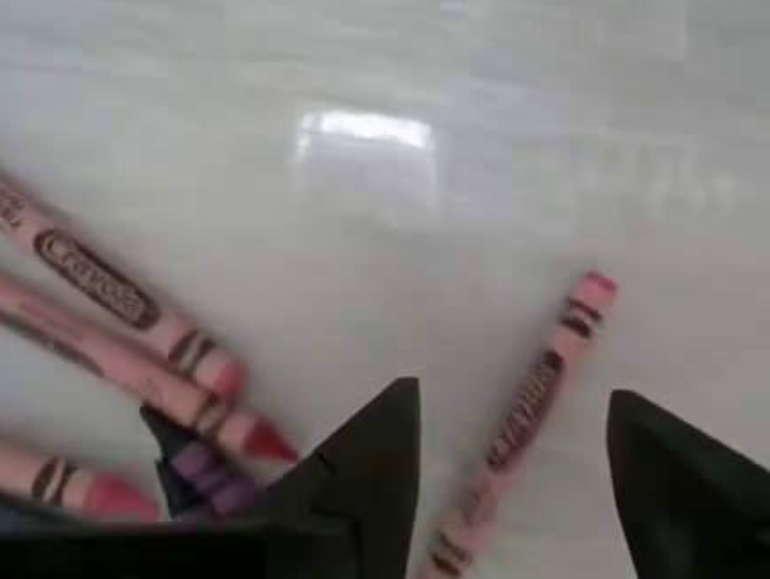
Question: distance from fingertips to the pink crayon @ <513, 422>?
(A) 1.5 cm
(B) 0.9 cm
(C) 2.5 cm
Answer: (C) 2.5 cm

